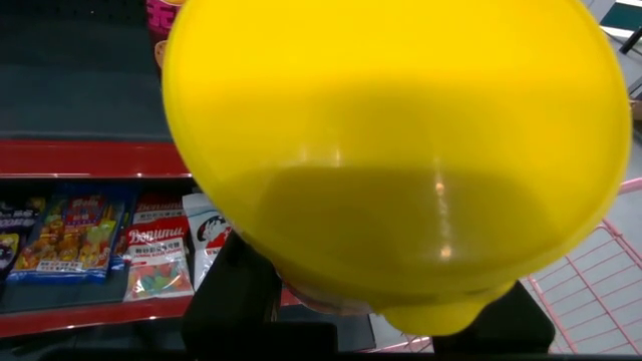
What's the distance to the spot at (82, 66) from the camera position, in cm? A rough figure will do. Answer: 45 centimeters.
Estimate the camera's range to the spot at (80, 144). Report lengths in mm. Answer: 351 millimeters.
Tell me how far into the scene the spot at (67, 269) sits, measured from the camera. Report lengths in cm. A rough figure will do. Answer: 62 centimeters.
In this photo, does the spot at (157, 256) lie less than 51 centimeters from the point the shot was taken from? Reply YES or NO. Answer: NO.
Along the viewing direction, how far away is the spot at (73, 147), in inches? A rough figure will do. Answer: 14 inches.
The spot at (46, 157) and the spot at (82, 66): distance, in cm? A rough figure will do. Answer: 17 centimeters.
